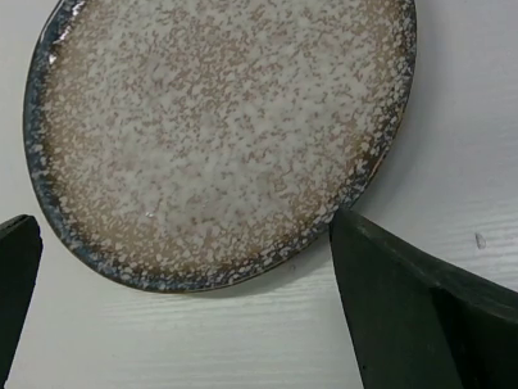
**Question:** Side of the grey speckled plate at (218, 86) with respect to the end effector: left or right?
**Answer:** Right

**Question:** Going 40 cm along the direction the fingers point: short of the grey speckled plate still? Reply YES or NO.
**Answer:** NO

